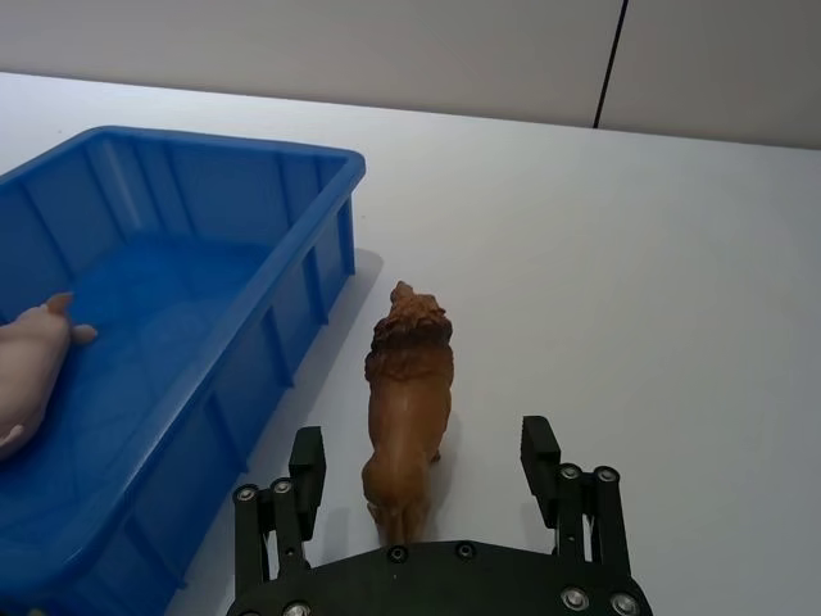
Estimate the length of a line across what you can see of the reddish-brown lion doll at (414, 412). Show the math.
Physical size ≈ 3.0 cm
Opposite edges: (368, 411), (449, 413)
Apparent size = sqrt((449 - 368)^2 + (413 - 411)^2) = 81 px
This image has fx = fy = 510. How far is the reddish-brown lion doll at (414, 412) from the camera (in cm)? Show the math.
Depth = focal length * physical size / apparent size = 510 * 3.0 / 81 = 18.9 cm
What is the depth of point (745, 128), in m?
0.460
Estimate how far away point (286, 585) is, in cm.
10.5
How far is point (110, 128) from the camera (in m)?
0.307
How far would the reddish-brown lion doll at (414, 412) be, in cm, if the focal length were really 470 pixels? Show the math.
Depth = focal length * physical size / apparent size = 470 * 3.0 / 81 = 17.4 cm
